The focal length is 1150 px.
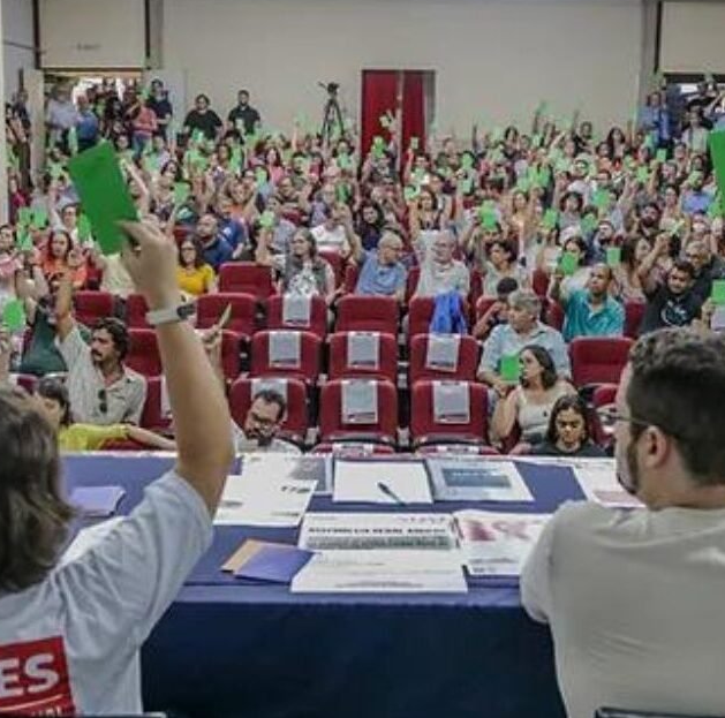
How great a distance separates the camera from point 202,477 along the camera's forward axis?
5.02 feet

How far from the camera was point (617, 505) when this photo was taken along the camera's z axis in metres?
2.41

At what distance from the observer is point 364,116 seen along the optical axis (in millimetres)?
17288

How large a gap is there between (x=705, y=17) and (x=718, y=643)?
55.9 feet

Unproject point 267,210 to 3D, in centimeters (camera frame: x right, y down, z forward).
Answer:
(-86, -136, 1041)

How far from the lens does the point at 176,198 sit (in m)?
9.08

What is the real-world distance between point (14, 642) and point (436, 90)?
1657 centimetres

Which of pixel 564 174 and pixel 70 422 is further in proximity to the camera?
pixel 564 174

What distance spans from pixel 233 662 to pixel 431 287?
21.0 feet

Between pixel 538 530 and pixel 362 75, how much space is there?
15585 millimetres

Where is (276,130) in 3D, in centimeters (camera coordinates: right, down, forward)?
(-129, -342, 1707)

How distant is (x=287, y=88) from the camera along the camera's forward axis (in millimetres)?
17207

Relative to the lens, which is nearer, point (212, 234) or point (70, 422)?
point (70, 422)

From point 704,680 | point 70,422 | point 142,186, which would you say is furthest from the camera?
point 70,422

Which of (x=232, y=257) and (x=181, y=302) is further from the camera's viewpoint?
(x=232, y=257)

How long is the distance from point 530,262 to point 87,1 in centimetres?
1071

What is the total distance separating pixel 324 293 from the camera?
8301mm

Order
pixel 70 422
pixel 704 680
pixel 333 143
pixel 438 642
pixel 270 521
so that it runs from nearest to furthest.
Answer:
pixel 704 680 → pixel 438 642 → pixel 270 521 → pixel 70 422 → pixel 333 143

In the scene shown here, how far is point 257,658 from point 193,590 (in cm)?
16

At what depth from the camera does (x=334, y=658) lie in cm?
200

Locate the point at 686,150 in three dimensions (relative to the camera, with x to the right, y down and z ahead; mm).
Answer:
(3784, -2438, 13348)

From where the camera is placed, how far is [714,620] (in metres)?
1.48

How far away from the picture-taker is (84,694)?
1450 mm
